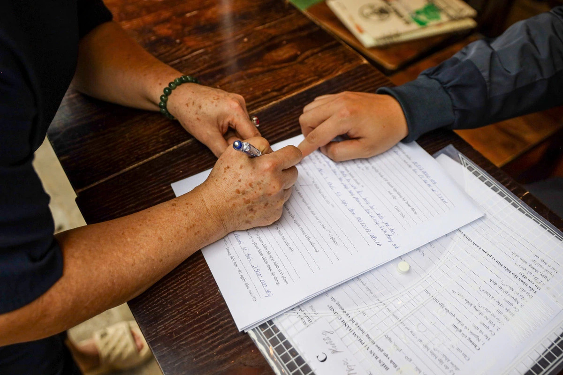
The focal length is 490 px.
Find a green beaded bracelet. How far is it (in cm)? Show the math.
Position in the image: (170, 92)
Edge pixels: (160, 112), (186, 75)
Apparent size = √((186 - 160)² + (112 - 75)²) = 45 px
Physical size ≈ 5.3 cm
Depth = focal length · physical size / apparent size = 490 · 5.3 / 45 = 57.7 cm
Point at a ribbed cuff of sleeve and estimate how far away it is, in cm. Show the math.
Position in the image: (422, 106)
Edge pixels: (381, 87), (447, 125)
Apparent size = √((447 - 381)² + (125 - 87)²) = 76 px
Physical size ≈ 8.8 cm
Depth = focal length · physical size / apparent size = 490 · 8.8 / 76 = 56.7 cm
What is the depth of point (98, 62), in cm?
59.6
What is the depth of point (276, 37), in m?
0.695
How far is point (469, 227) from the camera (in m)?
0.502
